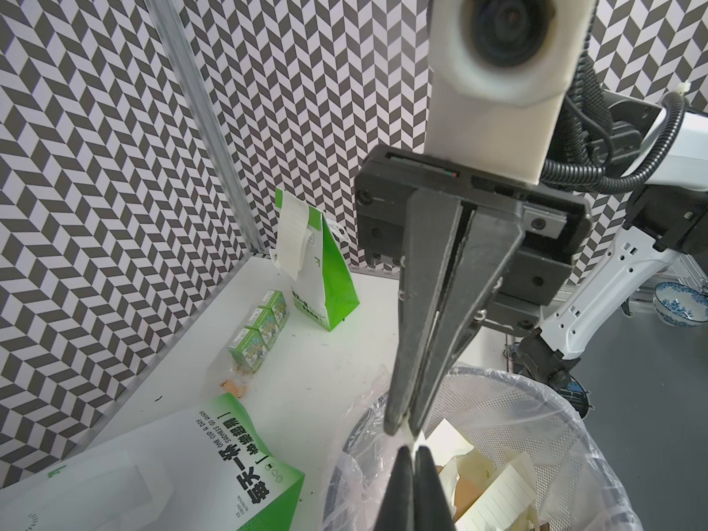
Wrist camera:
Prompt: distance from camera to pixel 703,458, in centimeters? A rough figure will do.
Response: About 38 centimeters.

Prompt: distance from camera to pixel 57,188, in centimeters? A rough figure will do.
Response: About 50 centimeters.

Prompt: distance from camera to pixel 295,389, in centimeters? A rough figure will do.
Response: About 57 centimeters.

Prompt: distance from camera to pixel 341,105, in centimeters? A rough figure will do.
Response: About 61 centimeters.

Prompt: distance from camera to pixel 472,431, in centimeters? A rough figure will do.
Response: About 31 centimeters.

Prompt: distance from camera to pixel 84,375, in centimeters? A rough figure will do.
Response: About 56 centimeters.

